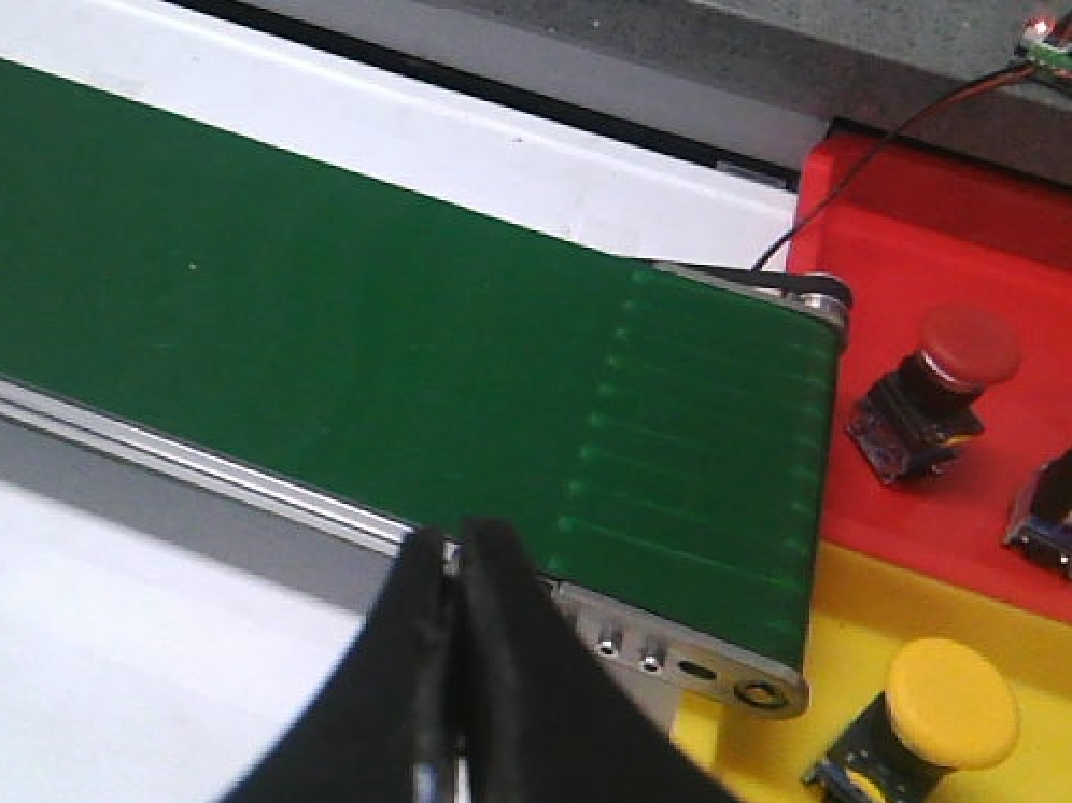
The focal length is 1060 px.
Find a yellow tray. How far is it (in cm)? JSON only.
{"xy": [1064, 801], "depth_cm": 36.7}
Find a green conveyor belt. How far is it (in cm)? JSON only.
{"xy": [418, 356], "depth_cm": 38.2}
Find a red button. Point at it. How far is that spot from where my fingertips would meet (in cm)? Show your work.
Where the fingertips would meet: at (474, 610), depth ~ 11.7 cm
Red button: at (967, 343), depth ~ 40.3 cm
Forward = object depth - fingertip depth = 40.3 - 11.7 = 28.6 cm
Right of the fingertips ~ 19.3 cm
Down from the fingertips ~ -2.3 cm
Distance = sqrt(forward**2 + right**2 + down**2) = sqrt(28.6**2 + 19.3**2 + (-2.3)**2) = 34.6 cm
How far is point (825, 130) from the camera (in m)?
0.547
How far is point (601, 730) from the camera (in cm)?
7.4
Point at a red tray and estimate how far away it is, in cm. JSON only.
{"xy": [924, 231], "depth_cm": 55.9}
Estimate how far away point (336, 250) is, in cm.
41.3
